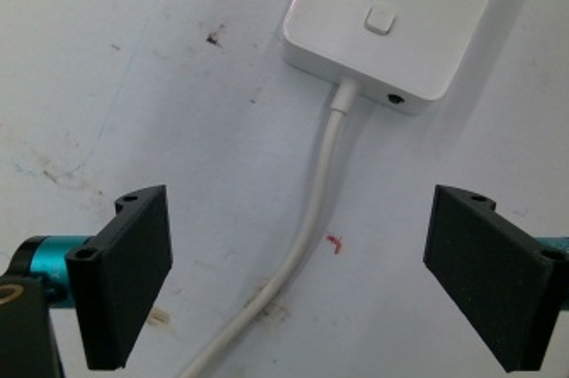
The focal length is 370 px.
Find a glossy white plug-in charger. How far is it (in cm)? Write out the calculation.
Position in the image: (393, 43)
Opposite edges: (286, 56), (462, 56)
Span in pixels = 462 − 286 = 176 px
Real span ≈ 8.7 cm
Distance from the camera = focal length × real span / span in pixels = 370 × 8.7 / 176 = 18.3 cm
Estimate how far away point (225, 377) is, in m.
0.216
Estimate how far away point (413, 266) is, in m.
0.207
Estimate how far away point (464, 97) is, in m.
0.203
